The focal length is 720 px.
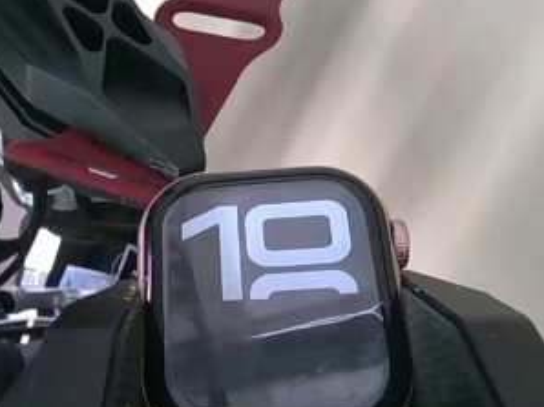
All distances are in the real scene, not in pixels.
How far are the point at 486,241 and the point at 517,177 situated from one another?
0.052 ft

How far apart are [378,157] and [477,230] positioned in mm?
48

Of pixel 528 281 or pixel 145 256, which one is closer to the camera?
pixel 145 256

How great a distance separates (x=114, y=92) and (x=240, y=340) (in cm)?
4.5

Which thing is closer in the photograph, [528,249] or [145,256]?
[145,256]

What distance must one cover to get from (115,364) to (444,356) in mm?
36

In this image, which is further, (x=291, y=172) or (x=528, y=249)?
(x=528, y=249)

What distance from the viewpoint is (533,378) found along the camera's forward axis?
0.071 meters

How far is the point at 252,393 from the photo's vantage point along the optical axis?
0.089 meters

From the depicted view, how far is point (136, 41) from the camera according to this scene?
0.389ft

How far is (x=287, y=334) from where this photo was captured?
9.3 cm

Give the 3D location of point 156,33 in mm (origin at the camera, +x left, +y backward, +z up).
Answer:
(19, -119, 28)

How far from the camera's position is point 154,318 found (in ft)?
0.308

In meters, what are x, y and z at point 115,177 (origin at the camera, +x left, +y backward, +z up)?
(0.025, -0.112, 0.004)

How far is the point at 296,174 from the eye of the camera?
0.343 feet

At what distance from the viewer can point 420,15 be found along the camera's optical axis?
207 millimetres

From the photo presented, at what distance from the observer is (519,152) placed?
0.164 metres

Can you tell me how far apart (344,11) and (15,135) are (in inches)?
5.95

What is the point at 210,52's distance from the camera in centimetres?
14.2

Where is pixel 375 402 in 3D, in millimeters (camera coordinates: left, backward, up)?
(-12, -89, -24)

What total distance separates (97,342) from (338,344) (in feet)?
0.102
